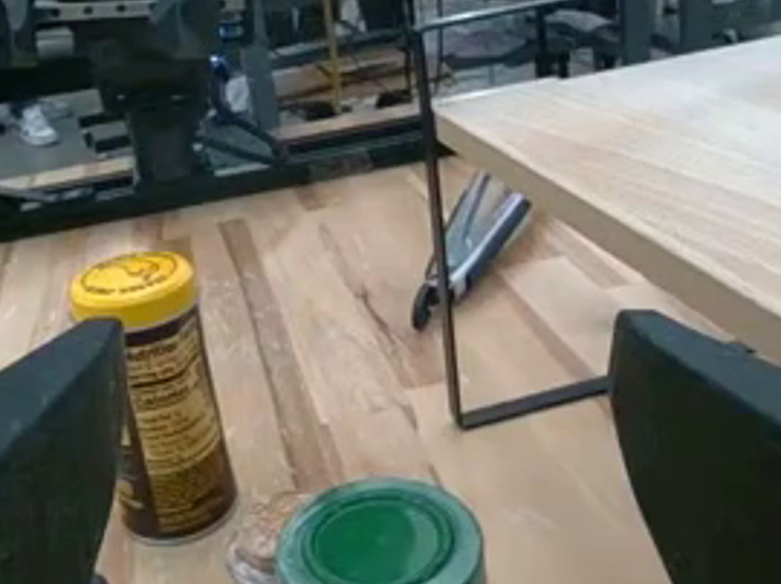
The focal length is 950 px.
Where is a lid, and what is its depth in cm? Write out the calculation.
Position in the image: (383, 573)
Opposite edges: (282, 583), (481, 568)
Size in the image = √((481 − 282)² + (583 − 568)²) = 200 px
Physical size ≈ 4.0 cm
Depth = focal length × physical size / size in the image = 950 × 4.0 / 200 = 19.0 cm
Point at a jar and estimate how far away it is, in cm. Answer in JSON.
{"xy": [253, 559], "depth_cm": 28.0}
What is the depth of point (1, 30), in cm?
55.3
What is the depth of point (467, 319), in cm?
51.9
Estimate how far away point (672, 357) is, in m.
0.092
